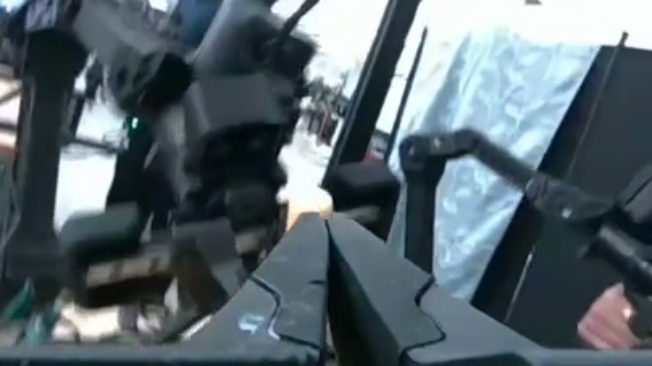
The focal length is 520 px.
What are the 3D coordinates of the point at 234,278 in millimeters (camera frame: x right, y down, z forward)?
(-47, 48, 266)

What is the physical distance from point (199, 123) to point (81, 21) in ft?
0.92

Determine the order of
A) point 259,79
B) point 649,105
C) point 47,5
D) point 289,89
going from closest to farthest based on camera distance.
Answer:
point 259,79
point 289,89
point 47,5
point 649,105

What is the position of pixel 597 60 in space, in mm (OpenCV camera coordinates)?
(974, -446, 1966)

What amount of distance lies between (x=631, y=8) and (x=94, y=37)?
12.156 ft

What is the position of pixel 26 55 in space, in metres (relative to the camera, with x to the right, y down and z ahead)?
(-0.315, -0.134, 0.513)

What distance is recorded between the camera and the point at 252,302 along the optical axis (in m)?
0.07

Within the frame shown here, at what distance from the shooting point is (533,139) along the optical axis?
2133 mm

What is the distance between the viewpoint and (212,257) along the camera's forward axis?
0.27 metres

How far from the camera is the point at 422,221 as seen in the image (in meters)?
0.93

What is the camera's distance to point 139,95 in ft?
1.18

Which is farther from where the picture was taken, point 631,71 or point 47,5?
point 631,71

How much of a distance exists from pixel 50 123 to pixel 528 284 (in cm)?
207.1

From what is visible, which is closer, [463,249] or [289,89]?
[289,89]

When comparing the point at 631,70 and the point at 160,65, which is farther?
the point at 631,70

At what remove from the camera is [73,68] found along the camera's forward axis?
21.68 inches

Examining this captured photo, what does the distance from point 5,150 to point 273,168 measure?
1.40 m

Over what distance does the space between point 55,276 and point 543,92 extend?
2.02 m

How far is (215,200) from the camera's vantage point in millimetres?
294

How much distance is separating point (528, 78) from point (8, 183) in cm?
208.1

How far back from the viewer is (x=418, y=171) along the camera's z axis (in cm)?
90.7

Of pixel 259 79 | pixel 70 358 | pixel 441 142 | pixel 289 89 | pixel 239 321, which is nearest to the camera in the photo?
pixel 70 358

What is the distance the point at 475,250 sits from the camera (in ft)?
7.37
